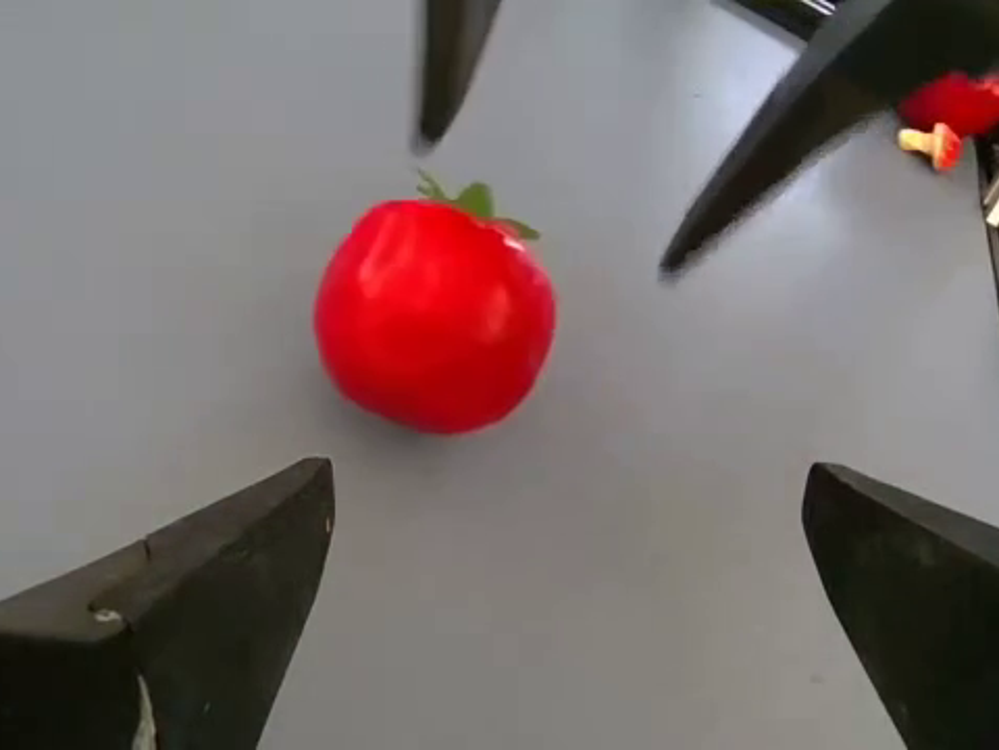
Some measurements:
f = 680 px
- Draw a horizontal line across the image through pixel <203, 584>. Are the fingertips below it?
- No.
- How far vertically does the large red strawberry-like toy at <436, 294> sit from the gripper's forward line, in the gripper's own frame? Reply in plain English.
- 2.1 cm up in the tool frame.
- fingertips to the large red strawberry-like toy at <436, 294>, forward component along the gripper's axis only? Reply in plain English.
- Roughly 5.8 cm ahead of the tips.
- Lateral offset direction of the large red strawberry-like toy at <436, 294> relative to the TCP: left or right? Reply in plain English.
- Left, judging by the image.
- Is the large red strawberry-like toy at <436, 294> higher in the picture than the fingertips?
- Yes.
